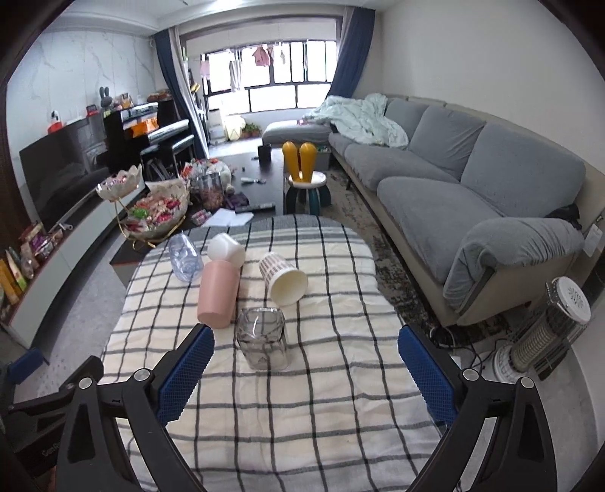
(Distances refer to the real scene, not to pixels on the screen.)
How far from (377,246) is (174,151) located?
7.942 feet

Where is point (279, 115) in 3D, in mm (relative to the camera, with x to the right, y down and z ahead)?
(-530, -2893, 3999)

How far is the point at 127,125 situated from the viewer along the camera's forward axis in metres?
1.572

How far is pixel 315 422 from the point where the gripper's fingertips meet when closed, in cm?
22.2

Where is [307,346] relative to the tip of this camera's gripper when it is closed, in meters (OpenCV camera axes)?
(0.002, 0.100, 0.222)

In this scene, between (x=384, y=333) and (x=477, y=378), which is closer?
(x=477, y=378)

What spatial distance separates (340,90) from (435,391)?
352.7 centimetres

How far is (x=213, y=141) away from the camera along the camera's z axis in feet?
12.966

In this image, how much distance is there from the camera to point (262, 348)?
10.93 inches

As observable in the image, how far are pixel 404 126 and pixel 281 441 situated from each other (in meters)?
2.318

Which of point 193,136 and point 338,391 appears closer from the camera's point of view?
point 338,391

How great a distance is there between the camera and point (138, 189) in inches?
71.88

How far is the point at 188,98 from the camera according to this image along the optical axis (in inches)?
96.19

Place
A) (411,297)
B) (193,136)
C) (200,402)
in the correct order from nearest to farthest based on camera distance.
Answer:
(200,402)
(411,297)
(193,136)

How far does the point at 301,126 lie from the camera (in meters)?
2.277

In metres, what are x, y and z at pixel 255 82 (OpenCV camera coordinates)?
(-0.967, -3.380, 3.425)

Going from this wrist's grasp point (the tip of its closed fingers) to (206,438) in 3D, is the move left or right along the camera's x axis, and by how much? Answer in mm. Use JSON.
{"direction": "left", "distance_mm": 138}

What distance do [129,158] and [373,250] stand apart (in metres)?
2.480

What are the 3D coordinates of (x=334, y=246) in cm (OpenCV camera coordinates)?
(6.8, -3.2, 54.0)

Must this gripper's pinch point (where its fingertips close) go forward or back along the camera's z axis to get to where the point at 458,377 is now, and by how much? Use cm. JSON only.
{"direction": "back", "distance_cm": 6.7}

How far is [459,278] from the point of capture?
0.554 meters

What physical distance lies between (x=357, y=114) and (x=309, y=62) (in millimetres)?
2570

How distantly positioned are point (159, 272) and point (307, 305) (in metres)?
0.370

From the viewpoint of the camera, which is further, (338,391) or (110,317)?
(110,317)

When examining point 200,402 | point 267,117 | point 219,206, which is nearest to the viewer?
point 200,402

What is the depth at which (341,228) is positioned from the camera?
1.934ft

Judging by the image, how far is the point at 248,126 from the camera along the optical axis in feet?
13.189
